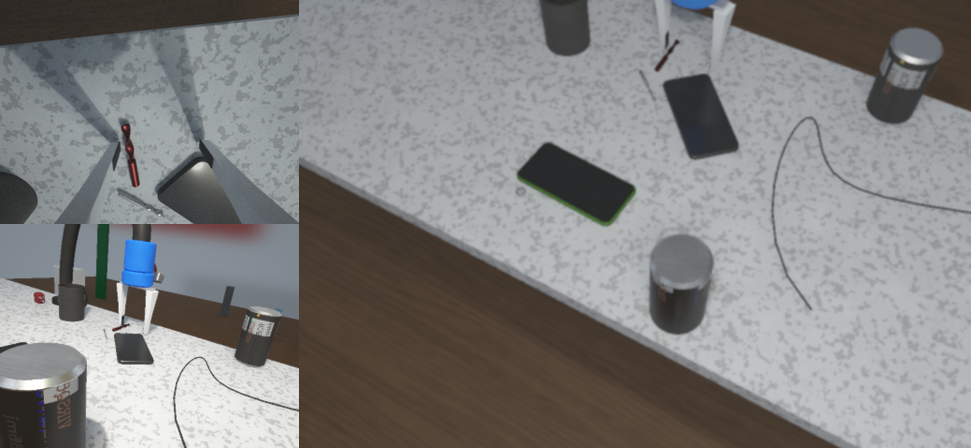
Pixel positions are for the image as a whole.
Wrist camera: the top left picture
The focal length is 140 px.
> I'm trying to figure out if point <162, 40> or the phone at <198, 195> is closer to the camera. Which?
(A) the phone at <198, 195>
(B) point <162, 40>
B
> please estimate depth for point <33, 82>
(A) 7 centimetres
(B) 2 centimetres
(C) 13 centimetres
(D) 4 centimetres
C
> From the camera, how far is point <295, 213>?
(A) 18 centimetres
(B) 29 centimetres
A
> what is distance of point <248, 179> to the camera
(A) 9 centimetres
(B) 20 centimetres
A
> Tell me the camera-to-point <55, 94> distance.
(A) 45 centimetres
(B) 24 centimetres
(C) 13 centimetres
C
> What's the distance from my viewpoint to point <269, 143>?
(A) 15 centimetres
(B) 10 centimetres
A
